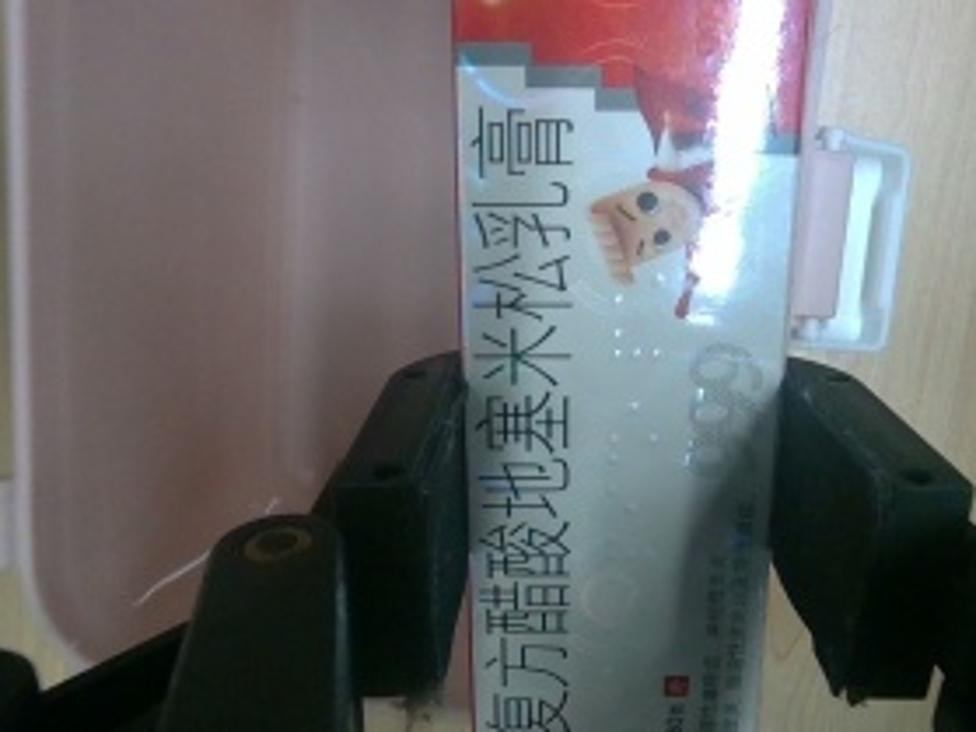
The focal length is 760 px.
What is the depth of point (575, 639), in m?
0.099
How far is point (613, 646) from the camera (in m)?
0.099
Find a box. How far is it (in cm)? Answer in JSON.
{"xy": [627, 68], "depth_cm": 8.6}
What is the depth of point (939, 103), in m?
0.260
